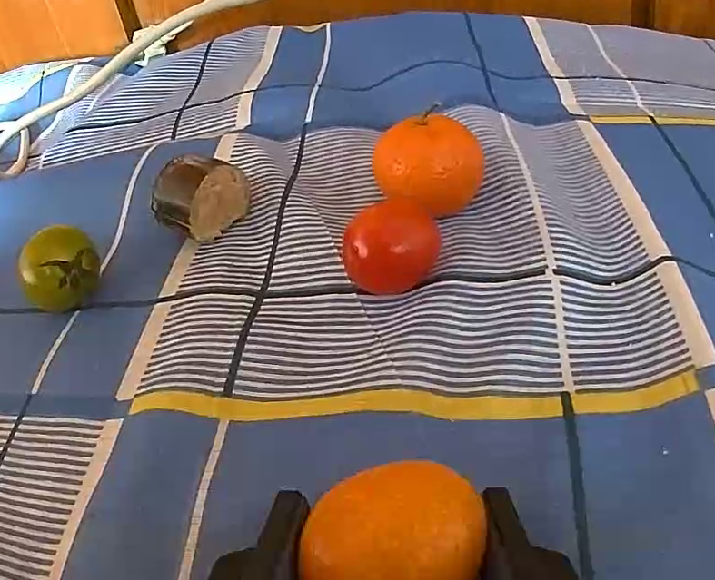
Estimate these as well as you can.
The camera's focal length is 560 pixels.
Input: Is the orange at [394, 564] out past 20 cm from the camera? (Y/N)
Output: N
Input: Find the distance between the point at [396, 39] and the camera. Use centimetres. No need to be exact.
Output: about 32 cm
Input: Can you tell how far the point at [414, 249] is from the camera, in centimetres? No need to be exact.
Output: about 16 cm
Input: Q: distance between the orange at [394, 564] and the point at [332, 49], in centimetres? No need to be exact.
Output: about 31 cm
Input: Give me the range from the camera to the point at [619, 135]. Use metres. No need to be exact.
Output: about 0.22 m
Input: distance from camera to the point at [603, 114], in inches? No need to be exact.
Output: about 9 in
